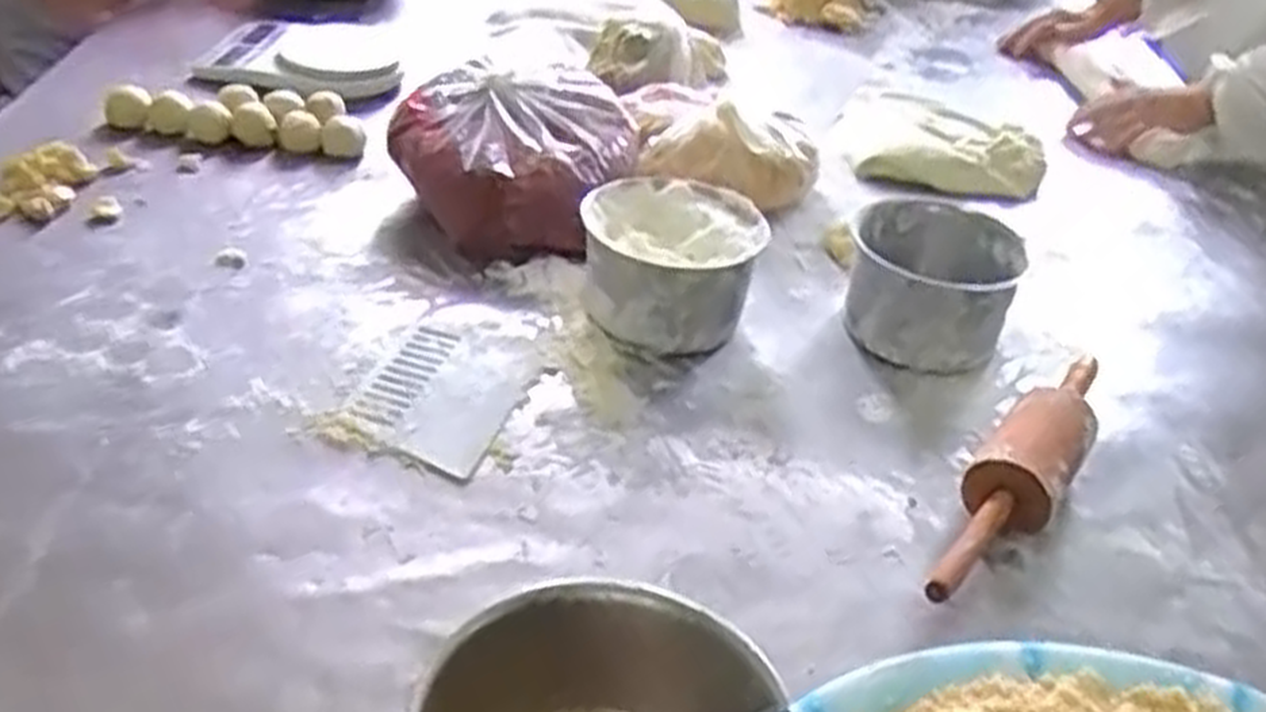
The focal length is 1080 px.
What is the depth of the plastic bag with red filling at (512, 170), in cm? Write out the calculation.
Endpoints: (386, 148), (638, 148)
Actual size ≈ 23.2 cm
Apparent size = 638 - 386 = 252 px
Distance from the camera = focal length · actual size / apparent size = 1080 · 23.2 / 252 = 99.4 cm
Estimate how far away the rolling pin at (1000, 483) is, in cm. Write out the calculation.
Endpoints: (1085, 355), (942, 603)
Actual size ≈ 19.6 cm
Apparent size = √((1085 - 942)² + (603 - 355)²) = 286 px
Distance from the camera = focal length · actual size / apparent size = 1080 · 19.6 / 286 = 74.0 cm
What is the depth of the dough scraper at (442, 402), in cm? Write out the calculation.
Endpoints: (474, 339), (400, 452)
Actual size ≈ 10.0 cm
Apparent size = √((474 - 400)² + (452 - 339)²) = 135 px
Distance from the camera = focal length · actual size / apparent size = 1080 · 10.0 / 135 = 80.0 cm
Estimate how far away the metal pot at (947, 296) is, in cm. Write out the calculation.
Endpoints: (849, 271), (1025, 271)
Actual size ≈ 14.9 cm
Apparent size = 1025 - 849 = 176 px
Distance from the camera = focal length · actual size / apparent size = 1080 · 14.9 / 176 = 91.4 cm
